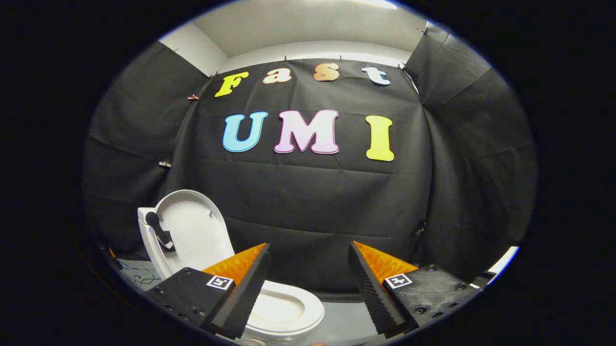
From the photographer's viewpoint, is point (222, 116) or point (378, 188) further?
point (222, 116)

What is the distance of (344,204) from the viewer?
2.487 ft

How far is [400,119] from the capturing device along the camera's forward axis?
0.78 meters

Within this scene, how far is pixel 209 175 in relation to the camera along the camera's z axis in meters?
0.92

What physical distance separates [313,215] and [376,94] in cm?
93.9

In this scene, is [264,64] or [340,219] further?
[264,64]

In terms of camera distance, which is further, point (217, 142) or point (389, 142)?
point (217, 142)

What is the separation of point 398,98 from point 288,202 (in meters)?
1.02

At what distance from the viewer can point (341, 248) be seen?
725 mm

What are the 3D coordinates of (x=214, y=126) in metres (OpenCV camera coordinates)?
(-0.751, -0.469, 0.983)

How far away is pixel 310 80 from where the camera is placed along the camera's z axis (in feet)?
3.04

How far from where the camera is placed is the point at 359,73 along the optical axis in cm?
88.2

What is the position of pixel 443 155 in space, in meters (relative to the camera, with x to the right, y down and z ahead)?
(0.724, -0.151, 0.642)

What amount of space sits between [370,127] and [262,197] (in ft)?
2.47

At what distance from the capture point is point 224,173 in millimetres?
894

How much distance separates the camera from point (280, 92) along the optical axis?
0.95 metres

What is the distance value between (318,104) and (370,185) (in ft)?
2.10
